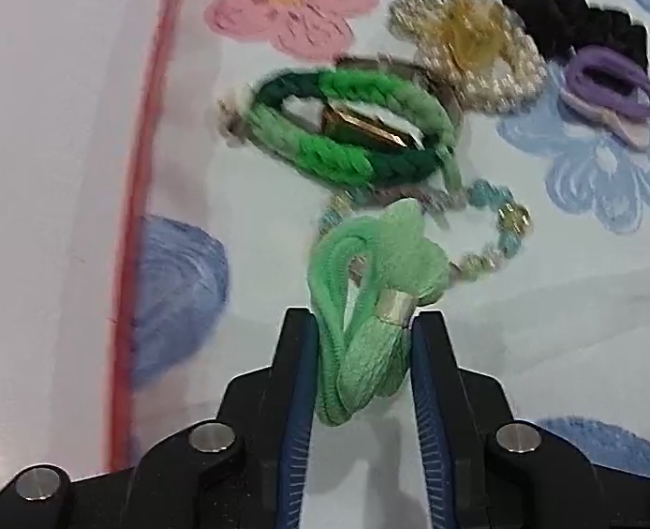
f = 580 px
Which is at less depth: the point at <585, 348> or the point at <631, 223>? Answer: The point at <585, 348>.
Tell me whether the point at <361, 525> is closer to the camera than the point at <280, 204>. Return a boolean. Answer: True
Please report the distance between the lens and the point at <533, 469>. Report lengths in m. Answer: 0.073 metres.
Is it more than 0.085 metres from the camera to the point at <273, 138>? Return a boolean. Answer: True
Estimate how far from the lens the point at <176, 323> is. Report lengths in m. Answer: 0.174 metres.
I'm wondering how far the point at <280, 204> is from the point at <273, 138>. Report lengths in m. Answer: 0.026 metres.
